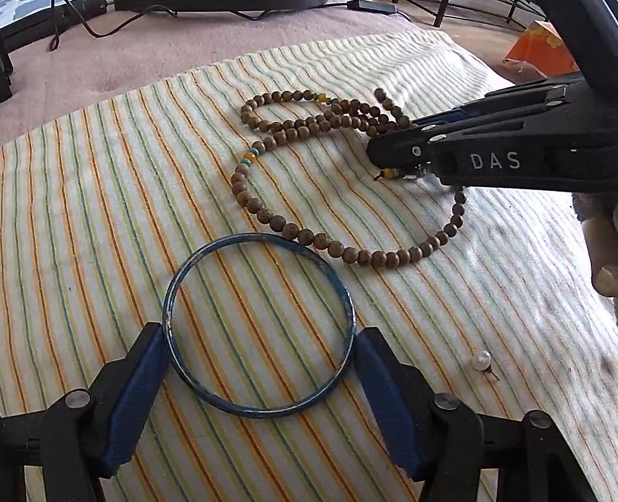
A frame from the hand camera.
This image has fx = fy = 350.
**How much distance separates the camera from the point at (181, 104) in meters? No need to be exact. Number only.**
0.18

**How much distance separates the camera from the point at (377, 475) in meters? No need to be exact. Number only.**
0.10

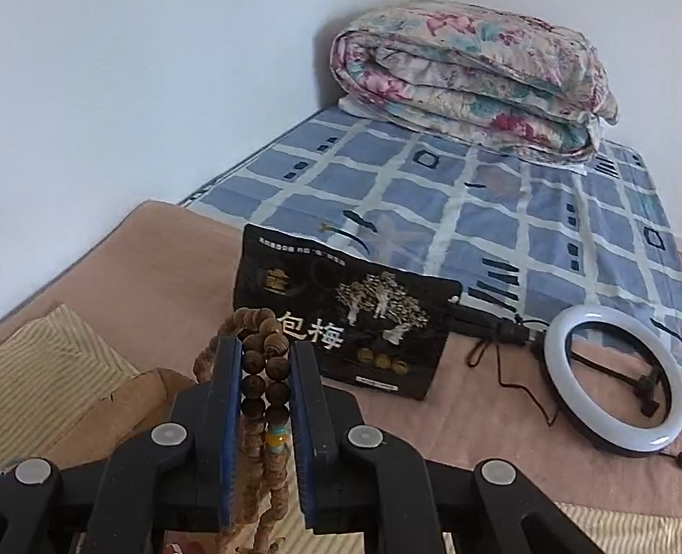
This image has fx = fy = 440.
**How much distance separates the camera from the point at (155, 43) in meters? No need to be exact. Number only.**
0.57

**How much distance separates the camera from the point at (73, 302) in meters? No need to be exact. Number only.**
0.52

